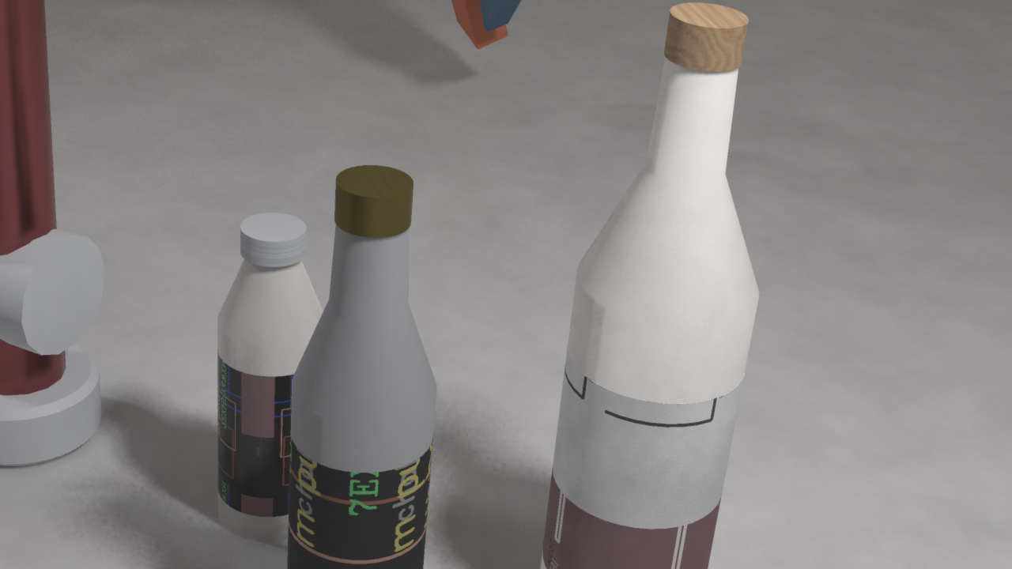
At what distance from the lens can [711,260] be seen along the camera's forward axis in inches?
23.51

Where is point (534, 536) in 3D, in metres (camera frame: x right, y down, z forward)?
(0.014, 0.129, 0.772)

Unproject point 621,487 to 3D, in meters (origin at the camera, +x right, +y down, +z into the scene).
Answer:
(0.048, 0.085, 0.636)

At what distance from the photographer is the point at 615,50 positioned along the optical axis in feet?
4.735

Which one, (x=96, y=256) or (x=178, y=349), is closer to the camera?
(x=96, y=256)

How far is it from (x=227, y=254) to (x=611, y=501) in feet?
1.484

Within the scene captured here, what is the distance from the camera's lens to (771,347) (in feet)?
3.168

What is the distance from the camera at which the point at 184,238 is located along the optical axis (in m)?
1.028

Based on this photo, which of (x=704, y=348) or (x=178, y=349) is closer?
(x=704, y=348)

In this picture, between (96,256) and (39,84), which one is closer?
(39,84)

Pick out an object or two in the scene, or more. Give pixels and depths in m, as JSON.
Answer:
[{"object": "bottle", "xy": [364, 395], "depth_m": 0.600}]

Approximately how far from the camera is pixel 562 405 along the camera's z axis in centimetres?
65.4

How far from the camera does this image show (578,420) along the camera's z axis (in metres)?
0.638

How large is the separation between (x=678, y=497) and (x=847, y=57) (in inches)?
36.97

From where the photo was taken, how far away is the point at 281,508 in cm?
74.3

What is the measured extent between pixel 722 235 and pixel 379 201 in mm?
137

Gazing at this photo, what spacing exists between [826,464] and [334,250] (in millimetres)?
377

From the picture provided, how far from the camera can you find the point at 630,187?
612 mm
